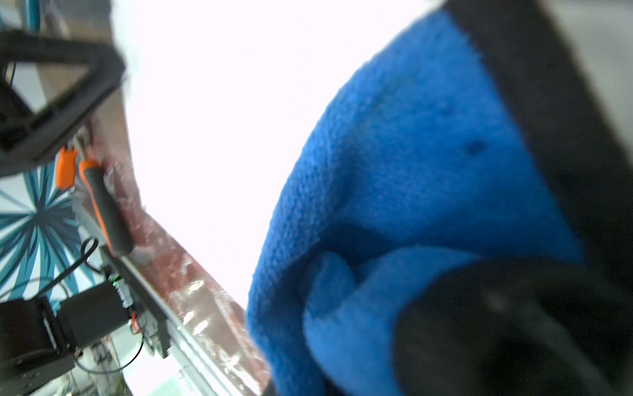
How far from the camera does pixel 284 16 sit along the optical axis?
7.0 centimetres

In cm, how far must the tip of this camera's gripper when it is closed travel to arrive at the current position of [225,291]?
8.6

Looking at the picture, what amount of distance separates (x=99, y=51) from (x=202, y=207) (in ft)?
0.342

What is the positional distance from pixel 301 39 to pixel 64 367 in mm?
383

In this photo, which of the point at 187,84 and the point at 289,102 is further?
the point at 187,84

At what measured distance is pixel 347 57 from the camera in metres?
0.062

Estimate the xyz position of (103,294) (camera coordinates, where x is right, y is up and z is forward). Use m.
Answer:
(-0.262, -0.117, 0.279)

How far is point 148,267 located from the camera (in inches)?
10.08

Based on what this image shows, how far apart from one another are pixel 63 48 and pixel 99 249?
33.6 cm

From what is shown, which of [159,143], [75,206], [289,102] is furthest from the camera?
[75,206]

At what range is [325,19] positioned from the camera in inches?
2.49

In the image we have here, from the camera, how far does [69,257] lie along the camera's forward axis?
1.603ft

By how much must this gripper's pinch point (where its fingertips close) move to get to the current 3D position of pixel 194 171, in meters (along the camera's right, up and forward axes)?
(-0.070, 0.064, 0.036)

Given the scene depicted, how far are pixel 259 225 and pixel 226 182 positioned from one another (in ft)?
0.090

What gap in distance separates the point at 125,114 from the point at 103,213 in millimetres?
143

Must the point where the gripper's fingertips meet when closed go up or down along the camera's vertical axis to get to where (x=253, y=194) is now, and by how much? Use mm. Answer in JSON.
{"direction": "up", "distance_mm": 51}

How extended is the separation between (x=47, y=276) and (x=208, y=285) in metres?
0.572

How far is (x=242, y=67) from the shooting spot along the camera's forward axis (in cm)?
8.5

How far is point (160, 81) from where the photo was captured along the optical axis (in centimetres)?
12.6

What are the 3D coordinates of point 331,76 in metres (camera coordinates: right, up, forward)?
(0.006, 0.033, 0.066)

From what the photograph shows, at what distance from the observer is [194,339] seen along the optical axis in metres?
0.225

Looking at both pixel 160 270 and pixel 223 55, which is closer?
pixel 223 55

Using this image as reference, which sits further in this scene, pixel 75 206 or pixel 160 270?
pixel 75 206

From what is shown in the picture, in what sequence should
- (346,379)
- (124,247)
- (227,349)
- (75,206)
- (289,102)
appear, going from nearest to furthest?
(346,379)
(289,102)
(227,349)
(124,247)
(75,206)

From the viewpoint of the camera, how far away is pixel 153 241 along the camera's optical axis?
22.2cm

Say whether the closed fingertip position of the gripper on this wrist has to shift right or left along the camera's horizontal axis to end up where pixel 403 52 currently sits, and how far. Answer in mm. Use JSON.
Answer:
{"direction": "right", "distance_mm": 22}

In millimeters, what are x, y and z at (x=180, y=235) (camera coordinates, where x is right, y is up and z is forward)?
(-103, -30, 175)
